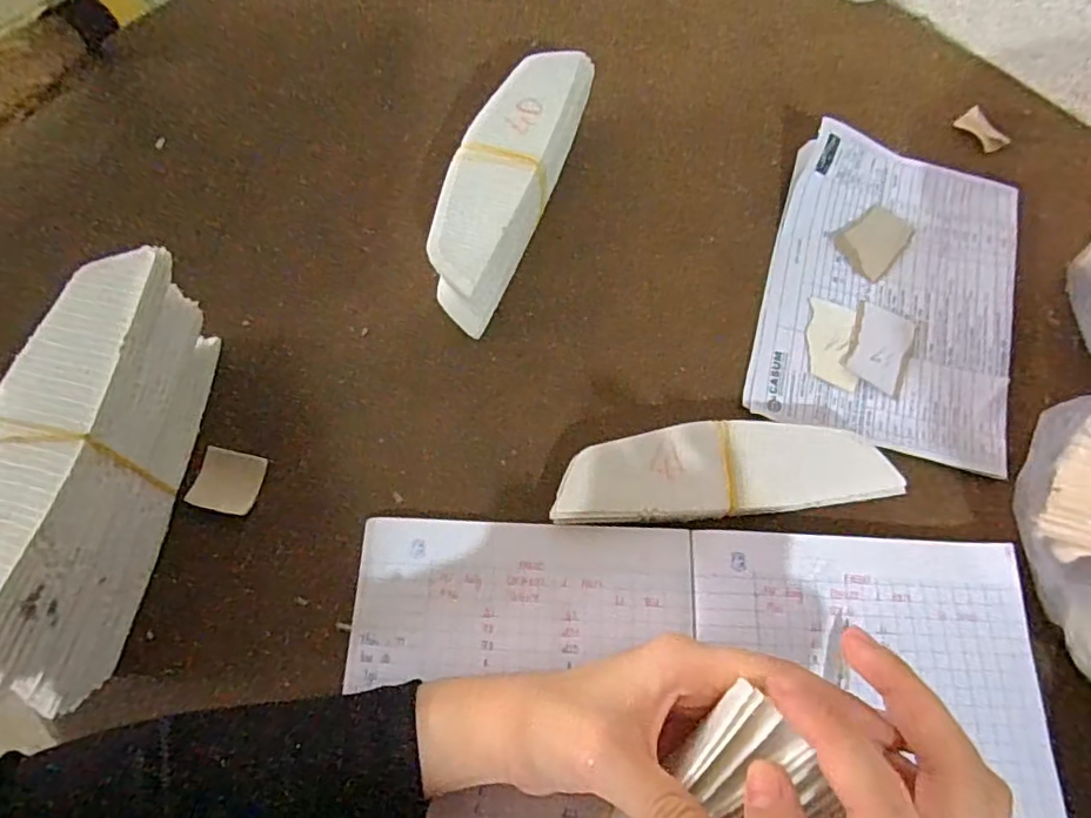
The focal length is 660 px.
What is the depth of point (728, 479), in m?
0.348
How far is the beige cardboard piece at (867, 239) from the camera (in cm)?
43.0
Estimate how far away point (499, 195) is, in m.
0.374
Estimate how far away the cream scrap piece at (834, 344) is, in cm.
40.3
